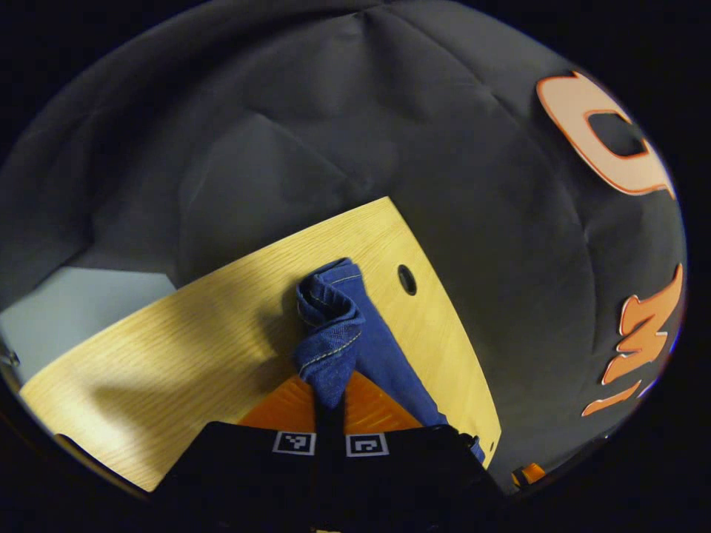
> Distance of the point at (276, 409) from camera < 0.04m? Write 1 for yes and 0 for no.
0
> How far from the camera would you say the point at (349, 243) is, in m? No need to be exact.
About 0.32m.
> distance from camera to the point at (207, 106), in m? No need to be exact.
About 0.28m.
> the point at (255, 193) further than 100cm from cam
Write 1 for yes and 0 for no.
0
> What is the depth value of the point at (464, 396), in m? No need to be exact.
About 0.43m.
